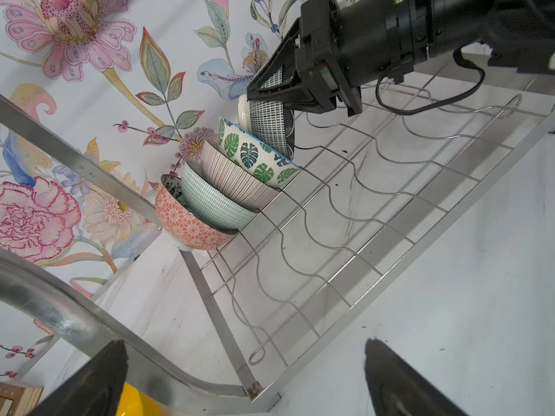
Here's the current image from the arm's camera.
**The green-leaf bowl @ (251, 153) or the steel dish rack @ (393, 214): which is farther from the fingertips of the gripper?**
The steel dish rack.

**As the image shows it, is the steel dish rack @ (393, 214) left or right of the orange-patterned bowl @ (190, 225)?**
Right.

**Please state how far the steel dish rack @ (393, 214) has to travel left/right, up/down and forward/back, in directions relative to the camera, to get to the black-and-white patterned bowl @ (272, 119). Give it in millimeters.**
Left by 139 millimetres, up by 97 millimetres, back by 12 millimetres.

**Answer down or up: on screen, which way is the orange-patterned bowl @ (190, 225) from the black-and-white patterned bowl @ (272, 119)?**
Down.

